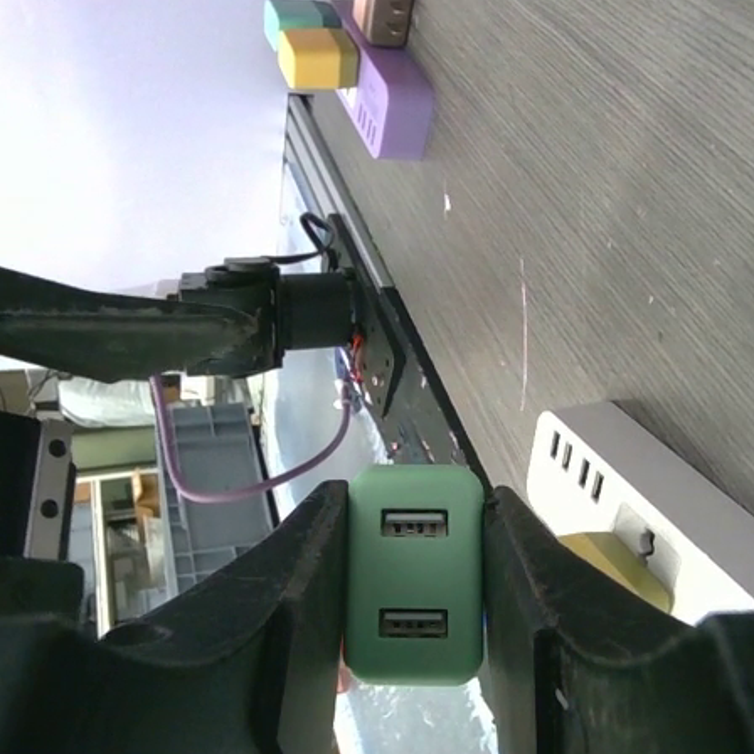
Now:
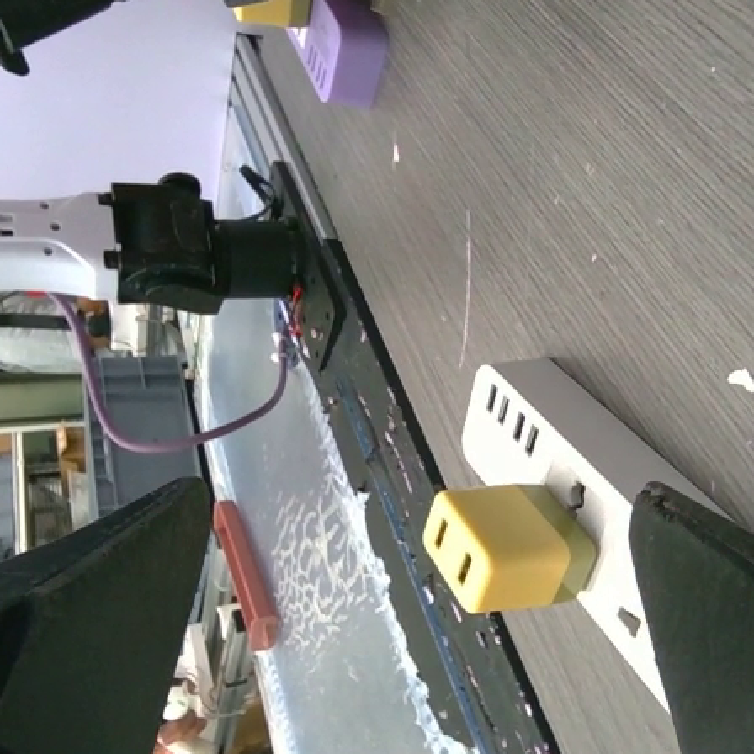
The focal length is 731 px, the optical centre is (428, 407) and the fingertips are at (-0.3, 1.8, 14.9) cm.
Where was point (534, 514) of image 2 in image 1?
[604, 563]
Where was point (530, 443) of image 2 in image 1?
[596, 489]
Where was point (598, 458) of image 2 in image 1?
[666, 504]
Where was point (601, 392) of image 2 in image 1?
[666, 435]
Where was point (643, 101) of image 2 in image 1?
[692, 144]
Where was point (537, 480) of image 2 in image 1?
[605, 527]
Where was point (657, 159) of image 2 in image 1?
[709, 200]
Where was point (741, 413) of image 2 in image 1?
out of view
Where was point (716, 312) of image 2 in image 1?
out of view
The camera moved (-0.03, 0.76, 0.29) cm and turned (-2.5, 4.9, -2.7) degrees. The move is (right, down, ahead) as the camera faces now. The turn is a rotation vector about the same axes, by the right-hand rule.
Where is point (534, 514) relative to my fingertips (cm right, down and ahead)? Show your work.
Match in image 1: (604, 563)
Lens distortion: small
Without the rotation = (604, 563) rotated by (2.5, -4.9, 2.7) degrees = (531, 534)
Shift in y = 534 − 514 = 20 px
Pixels from centre = 534 − 407 = 127 px
Depth = (focal length × move down − pixels from centre × move ahead) / shift = (731 × 0.76 − 127 × 0.29) / 20 = (555.56 − 36.83) / 20 = 518.73 / 20 = 25.9 cm
Right of the camera = (x − centre x) × depth / focal length = (534 − 428) × 25.9 / 731 = 3.8 cm
Down from the camera = (y − centre y) × depth / focal length = (514 − 407) × 25.9 / 731 = 3.8 cm
From the fingertips = (right, down, depth) − fingertips = (3.8, 3.8, 25.9) − (-0.3, 1.8, 14.9) = (4.1, 2.0, 11.0) cm
Between the fingers? no
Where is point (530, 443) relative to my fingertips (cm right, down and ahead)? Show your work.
Match in image 1: (596, 489)
Lens distortion: small
Without the rotation = (596, 489) rotated by (2.5, -4.9, 2.7) degrees = (528, 462)
Shift in y = 462 − 443 = 19 px
Pixels from centre = 462 − 407 = 55 px
Depth = (focal length × move down − pixels from centre × move ahead) / shift = (731 × 0.76 − 55 × 0.29) / 19 = (555.56 − 15.95) / 19 = 539.61 / 19 = 28.4 cm
Right of the camera = (x − centre x) × depth / focal length = (530 − 428) × 28.4 / 731 = 4.0 cm
Down from the camera = (y − centre y) × depth / focal length = (443 − 407) × 28.4 / 731 = 1.4 cm
From the fingertips = (right, down, depth) − fingertips = (4.0, 1.4, 28.4) − (-0.3, 1.8, 14.9) = (4.3, -0.4, 13.5) cm
Between the fingers? no
